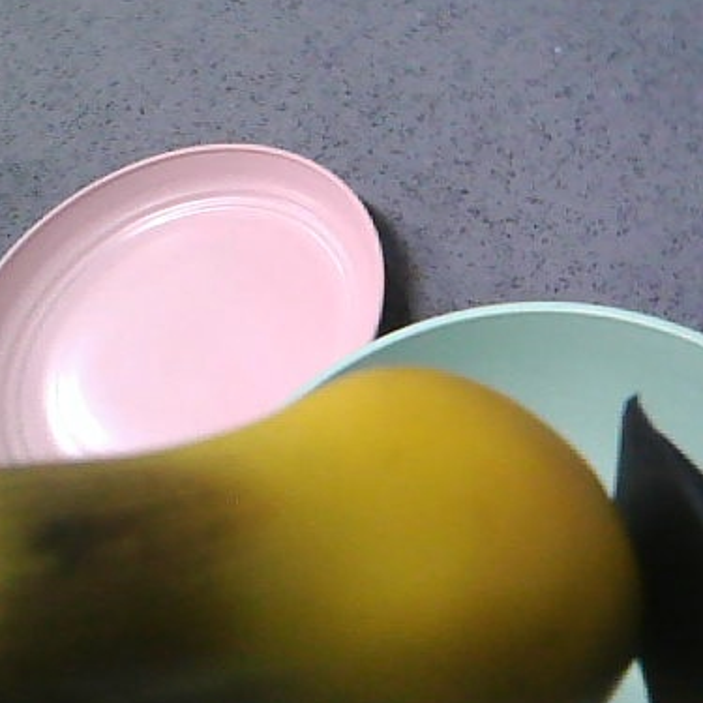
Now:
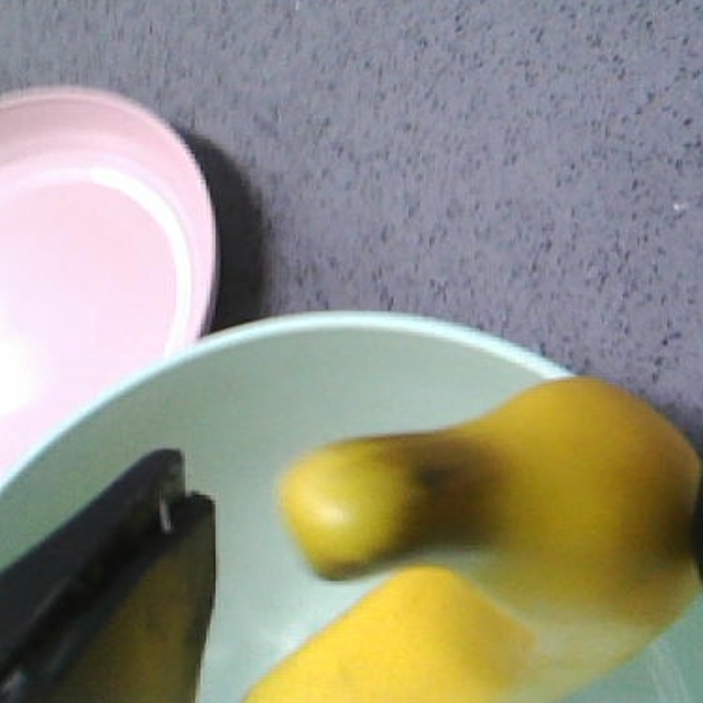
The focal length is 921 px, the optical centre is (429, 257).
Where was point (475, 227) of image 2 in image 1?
[593, 282]
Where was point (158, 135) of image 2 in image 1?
[329, 185]
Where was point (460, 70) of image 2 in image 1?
[579, 160]
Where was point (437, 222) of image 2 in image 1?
[561, 276]
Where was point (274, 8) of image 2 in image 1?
[419, 99]
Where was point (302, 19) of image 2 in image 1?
[444, 109]
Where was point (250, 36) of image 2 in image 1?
[398, 118]
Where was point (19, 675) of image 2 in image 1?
on the gripper
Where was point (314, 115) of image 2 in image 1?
[453, 185]
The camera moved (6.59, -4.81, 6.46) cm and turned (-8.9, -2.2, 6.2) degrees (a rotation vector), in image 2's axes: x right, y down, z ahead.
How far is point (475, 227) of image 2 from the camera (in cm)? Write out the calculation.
Same point in image 1: (593, 282)
Lens distortion: small
With the camera's turn undone = (593, 282) rotated by (8.9, 2.2, -6.2) degrees = (625, 118)
Shift in x = 625 − 475 = 150 px
Pixels from centre = 625 − 429 = 196 px
Depth = (focal length × move right − pixels from centre × move ahead) ÷ shift = (921 × 6.59 − 196 × 6.46) ÷ 150 = (6069.39 − 1266.16) ÷ 150 = 4803.23 ÷ 150 = 32.0 cm
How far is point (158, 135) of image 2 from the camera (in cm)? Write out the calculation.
Same point in image 1: (329, 185)
Lens distortion: small
With the camera's turn undone = (329, 185) rotated by (8.9, 2.2, -6.2) degrees = (348, 49)
Shift in x = 348 − 158 = 190 px
Pixels from centre = 348 − 429 = -81 px
Depth = (focal length × move right − pixels from centre × move ahead) ÷ shift = (921 × 6.59 − (-81) × 6.46) ÷ 190 = (6069.39 − (-523.26)) ÷ 190 = 6592.65 ÷ 190 = 34.7 cm
